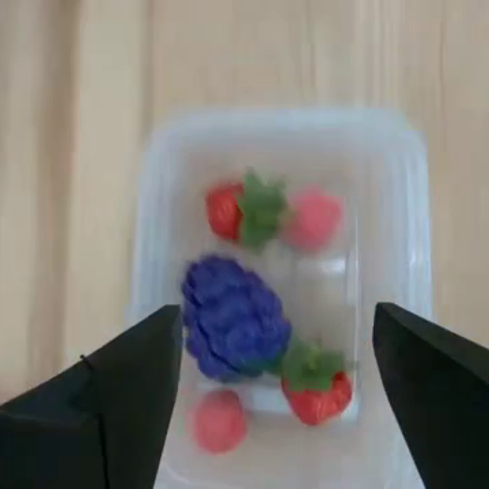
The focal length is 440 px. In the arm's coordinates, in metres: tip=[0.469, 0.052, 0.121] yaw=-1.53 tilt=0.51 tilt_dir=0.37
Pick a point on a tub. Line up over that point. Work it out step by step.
Tub: at (154, 204)
Spot straight below the gripper: (297, 310)
Error right in the image ≈ -0.078 m
Error up in the image ≈ 0.059 m
Image right, in the arm's axes = (cos(yaw), sin(yaw)) = (cos(-1.53), sin(-1.53)) = (0.041, -0.999)
Image up, in the arm's axes = (-sin(yaw), cos(yaw)) = (0.999, 0.041)
Move = error right · image right + error up · image up = -0.078 · (0.041, -0.999) + 0.059 · (0.999, 0.041) = (0.056, 0.080) m
Goal = tip + move = (0.469, 0.052) + (0.056, 0.080) = (0.525, 0.132) m
Distance to move = √(0.056² + 0.080²) = 0.098 m
Lined up before the move (within 0.02 m)? 0.098 ≥ 0.02, so no
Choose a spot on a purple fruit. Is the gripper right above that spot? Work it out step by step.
Purple fruit: at (235, 315)
Spot straight below the gripper: (297, 310)
Error right in the image ≈ -0.024 m
Error up in the image ≈ -0.001 m
Image right, in the arm's axes = (cos(yaw), sin(yaw)) = (cos(-1.53), sin(-1.53)) = (0.041, -0.999)
Image up, in the arm's axes = (-sin(yaw), cos(yaw)) = (0.999, 0.041)
Move = error right · image right + error up · image up = -0.024 · (0.041, -0.999) + (-0.001) · (0.999, 0.041) = (-0.002, 0.024) m
Goal = tip + move = (0.469, 0.052) + (-0.002, 0.024) = (0.467, 0.076) m
Distance to move = √((-0.002)² + 0.024²) = 0.024 m
Lined up (within 0.02 m)? 0.024 ≥ 0.02, so no
